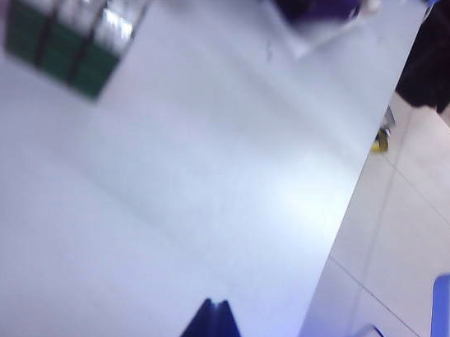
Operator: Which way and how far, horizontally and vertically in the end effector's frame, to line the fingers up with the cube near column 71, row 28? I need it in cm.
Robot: Move 8 centimeters left and 4 centimeters up.
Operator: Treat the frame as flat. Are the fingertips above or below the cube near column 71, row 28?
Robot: In the frame, the fingertips are below the cube near column 71, row 28.
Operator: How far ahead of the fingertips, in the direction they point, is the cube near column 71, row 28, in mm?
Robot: 130 millimeters more.
